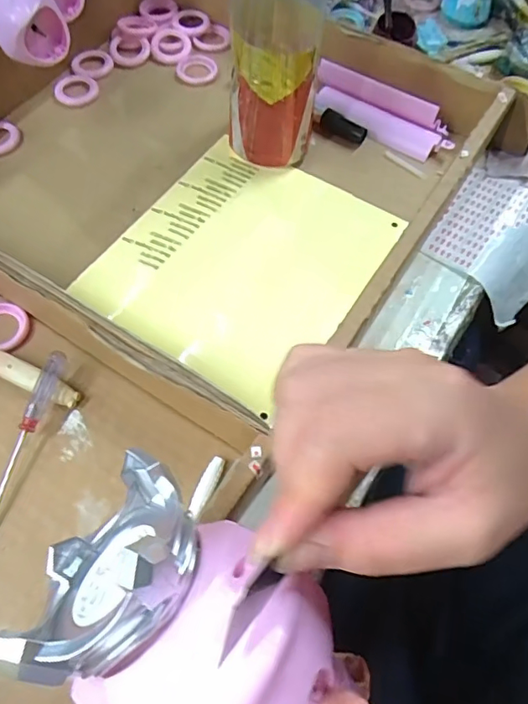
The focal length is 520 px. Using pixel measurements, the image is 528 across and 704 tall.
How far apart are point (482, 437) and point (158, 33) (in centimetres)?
49.5

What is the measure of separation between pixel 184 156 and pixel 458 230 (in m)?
0.230

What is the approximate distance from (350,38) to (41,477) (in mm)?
417

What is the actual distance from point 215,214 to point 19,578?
0.267 meters

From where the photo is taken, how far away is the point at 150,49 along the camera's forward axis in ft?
1.596

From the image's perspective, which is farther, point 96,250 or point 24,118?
point 24,118

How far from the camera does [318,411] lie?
15.4cm

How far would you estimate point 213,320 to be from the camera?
13.96 inches

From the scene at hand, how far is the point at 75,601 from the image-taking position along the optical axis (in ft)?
0.592

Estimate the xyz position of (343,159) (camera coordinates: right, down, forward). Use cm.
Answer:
(6.7, -16.2, 44.2)

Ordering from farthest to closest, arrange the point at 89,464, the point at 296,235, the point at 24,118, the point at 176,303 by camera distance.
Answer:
1. the point at 24,118
2. the point at 296,235
3. the point at 176,303
4. the point at 89,464

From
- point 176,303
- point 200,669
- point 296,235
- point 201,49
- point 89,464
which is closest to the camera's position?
point 200,669

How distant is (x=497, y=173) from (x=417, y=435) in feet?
1.233

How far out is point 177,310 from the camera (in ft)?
1.151

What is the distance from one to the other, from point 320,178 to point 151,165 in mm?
139

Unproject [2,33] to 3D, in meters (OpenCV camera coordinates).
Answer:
(-0.186, -0.227, 0.375)

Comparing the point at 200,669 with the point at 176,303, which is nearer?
the point at 200,669

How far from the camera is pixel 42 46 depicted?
0.385 meters

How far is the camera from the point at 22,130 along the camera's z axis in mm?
440

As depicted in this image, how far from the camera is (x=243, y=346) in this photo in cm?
35.0

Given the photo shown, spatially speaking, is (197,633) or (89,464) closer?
(197,633)

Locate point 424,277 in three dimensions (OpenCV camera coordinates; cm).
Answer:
(12.1, -5.6, 39.4)

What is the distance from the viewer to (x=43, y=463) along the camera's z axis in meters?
0.316
